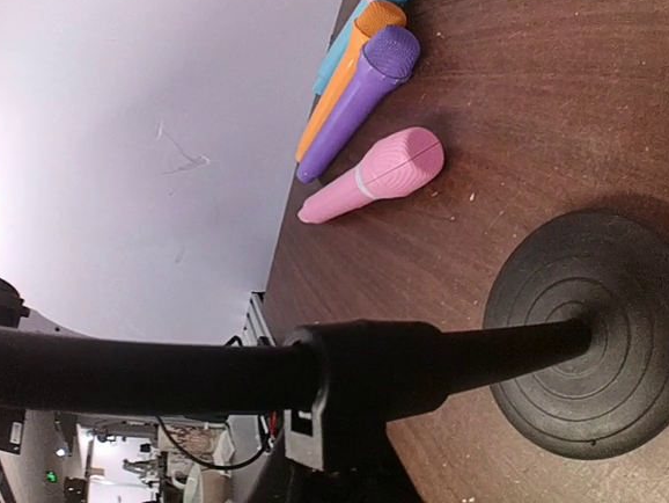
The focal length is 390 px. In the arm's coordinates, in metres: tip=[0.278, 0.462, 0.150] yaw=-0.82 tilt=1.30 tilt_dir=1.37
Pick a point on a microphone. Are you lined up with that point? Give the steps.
Microphone: pixel (389, 56)
Going straight down, the gripper lands at: (564, 400)
Gap right in the image ≈ -0.064 m
Gap up in the image ≈ 0.267 m
Image right, in the arm's axes = (cos(yaw), sin(yaw)) = (cos(-0.82), sin(-0.82)) = (0.682, -0.731)
Image up, in the arm's axes = (-sin(yaw), cos(yaw)) = (0.731, 0.682)
Move = gap right × image right + gap up × image up = -0.064 × (0.682, -0.731) + 0.267 × (0.731, 0.682) = (0.152, 0.229) m
Goal = tip + move = (0.278, 0.462) + (0.152, 0.229) = (0.430, 0.691) m
Distance to move = √(0.152² + 0.229²) = 0.275 m
Lined up (within 0.02 m)? 0.275 ≥ 0.02, so no
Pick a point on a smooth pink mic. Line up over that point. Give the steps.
Smooth pink mic: pixel (403, 161)
Going straight down, the gripper lands at: (564, 400)
Gap right in the image ≈ -0.068 m
Gap up in the image ≈ 0.158 m
Image right, in the arm's axes = (cos(yaw), sin(yaw)) = (cos(-0.82), sin(-0.82)) = (0.682, -0.731)
Image up, in the arm's axes = (-sin(yaw), cos(yaw)) = (0.731, 0.682)
Move = gap right × image right + gap up × image up = -0.068 × (0.682, -0.731) + 0.158 × (0.731, 0.682) = (0.069, 0.157) m
Goal = tip + move = (0.278, 0.462) + (0.069, 0.157) = (0.347, 0.619) m
Distance to move = √(0.069² + 0.157²) = 0.171 m
Lined up before the move (within 0.02 m)? 0.171 ≥ 0.02, so no
